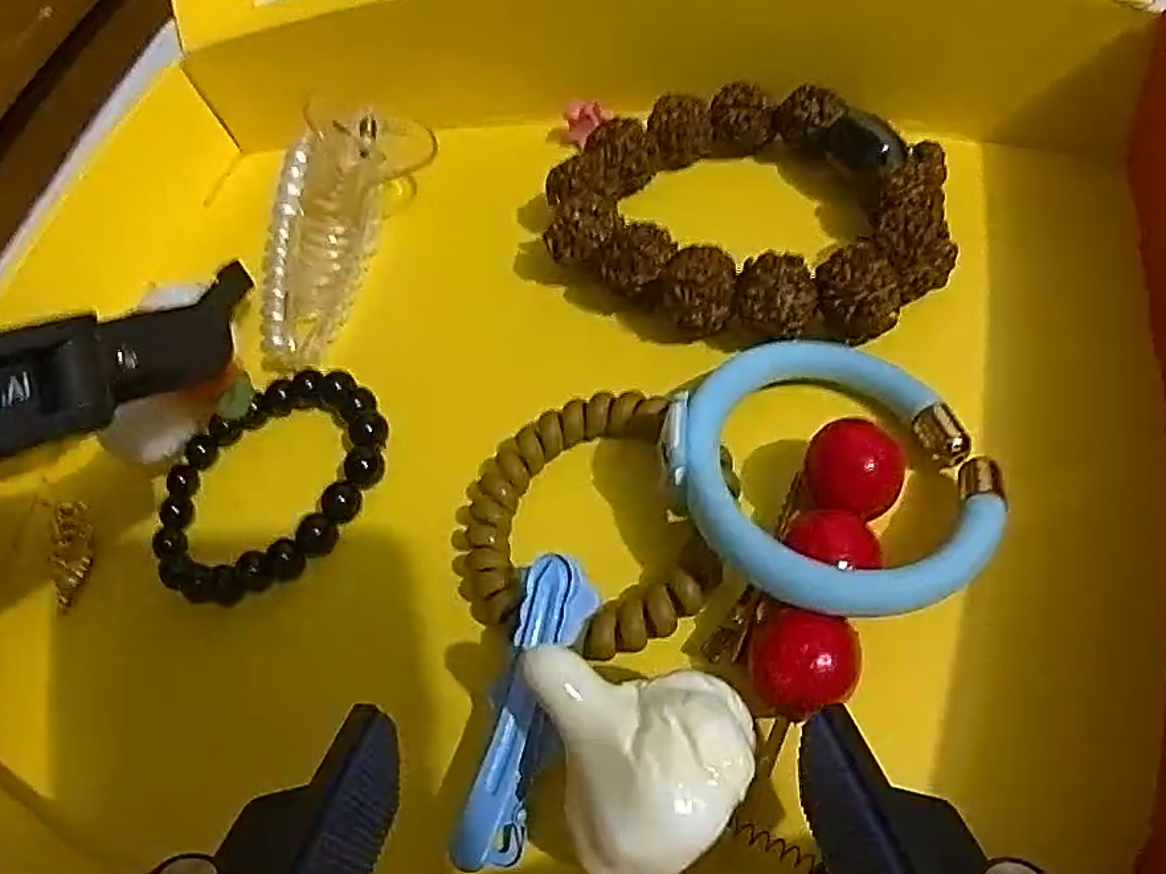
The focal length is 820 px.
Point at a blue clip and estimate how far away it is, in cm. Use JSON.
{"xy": [560, 600], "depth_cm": 14.1}
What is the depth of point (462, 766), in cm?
15.0
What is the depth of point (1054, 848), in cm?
11.6
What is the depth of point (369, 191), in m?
0.210
